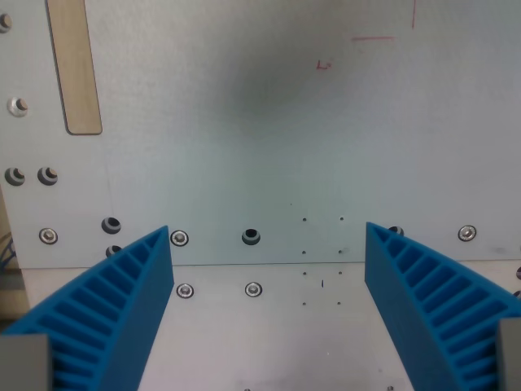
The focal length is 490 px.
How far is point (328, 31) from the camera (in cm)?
40.7
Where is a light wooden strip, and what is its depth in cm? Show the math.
Position in the image: (76, 65)
Edges: (57, 69), (93, 64)
Size in pixels = √((93 − 57)² + (69 − 64)²) = 36 px
Actual size ≈ 3.1 cm
Distance = focal length × actual size / size in pixels = 490 × 3.1 / 36 = 42.2 cm
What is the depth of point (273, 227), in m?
0.478
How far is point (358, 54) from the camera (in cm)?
41.5
